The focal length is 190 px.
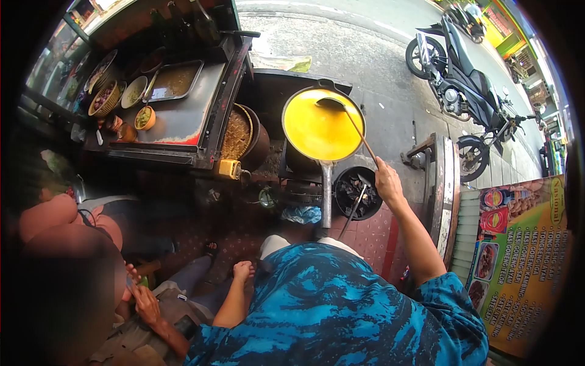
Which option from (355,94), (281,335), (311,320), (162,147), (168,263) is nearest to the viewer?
(281,335)

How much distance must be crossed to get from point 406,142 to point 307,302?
172.4cm

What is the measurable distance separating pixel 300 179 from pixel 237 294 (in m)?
0.65

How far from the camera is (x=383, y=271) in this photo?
127.1 centimetres

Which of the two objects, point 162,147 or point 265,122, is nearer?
point 162,147

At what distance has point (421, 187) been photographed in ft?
4.54

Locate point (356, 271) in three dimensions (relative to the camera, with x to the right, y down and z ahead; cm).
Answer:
(11.7, 15.6, 30.6)

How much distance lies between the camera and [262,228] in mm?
1256

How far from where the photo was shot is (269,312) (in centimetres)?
21.3

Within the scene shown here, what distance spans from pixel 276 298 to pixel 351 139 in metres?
0.60

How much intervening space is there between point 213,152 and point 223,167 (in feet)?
0.18

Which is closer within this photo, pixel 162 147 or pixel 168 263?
pixel 162 147

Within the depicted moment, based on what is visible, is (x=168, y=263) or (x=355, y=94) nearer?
(x=168, y=263)

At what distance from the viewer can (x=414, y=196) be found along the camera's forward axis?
54.45 inches

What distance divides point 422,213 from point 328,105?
4.248 ft

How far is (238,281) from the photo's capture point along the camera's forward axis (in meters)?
0.54

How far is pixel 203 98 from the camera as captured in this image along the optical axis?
523 millimetres

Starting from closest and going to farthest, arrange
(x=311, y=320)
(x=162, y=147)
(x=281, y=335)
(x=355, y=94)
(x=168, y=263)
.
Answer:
(x=281, y=335)
(x=311, y=320)
(x=162, y=147)
(x=168, y=263)
(x=355, y=94)

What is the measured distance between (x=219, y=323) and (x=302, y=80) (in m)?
0.98

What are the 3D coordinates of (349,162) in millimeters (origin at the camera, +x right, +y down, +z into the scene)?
(443, -192, 1421)

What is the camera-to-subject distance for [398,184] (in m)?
0.45

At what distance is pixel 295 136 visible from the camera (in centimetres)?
68.6

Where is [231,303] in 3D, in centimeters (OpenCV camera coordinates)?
(-17.2, 32.2, 42.7)
